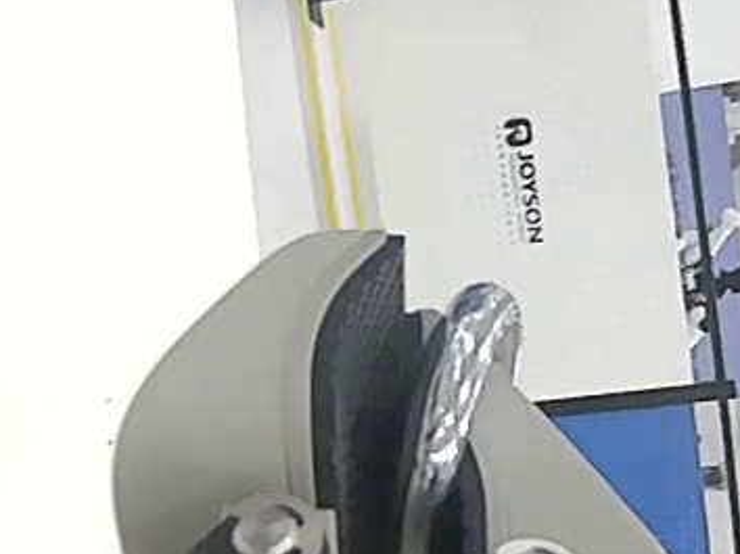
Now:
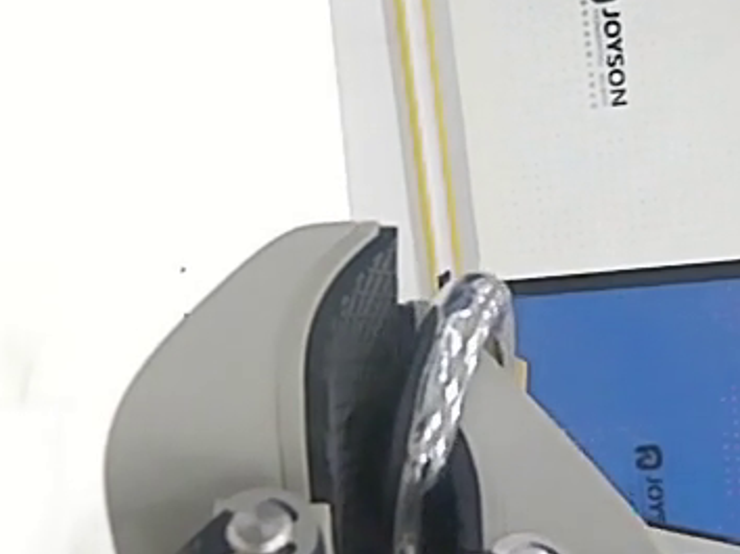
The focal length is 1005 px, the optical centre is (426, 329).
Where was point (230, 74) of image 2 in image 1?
[158, 219]
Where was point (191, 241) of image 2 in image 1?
[118, 372]
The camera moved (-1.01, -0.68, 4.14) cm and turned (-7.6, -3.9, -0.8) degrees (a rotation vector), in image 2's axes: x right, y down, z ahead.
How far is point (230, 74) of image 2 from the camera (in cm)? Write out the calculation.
Same point in image 1: (158, 219)
Lens distortion: small
Without the rotation = (158, 219) rotated by (7.6, 3.9, 0.8) degrees = (227, 81)
Shift in y = 81 − 74 = 7 px, too small to triangulate
Depth ≈ 49.2 cm
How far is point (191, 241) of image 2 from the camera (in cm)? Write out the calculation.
Same point in image 1: (118, 372)
Lens distortion: small
Without the rotation = (118, 372) rotated by (7.6, 3.9, 0.8) degrees = (191, 235)
Shift in y = 235 − 241 = -6 px, too small to triangulate
Depth ≈ 45.0 cm
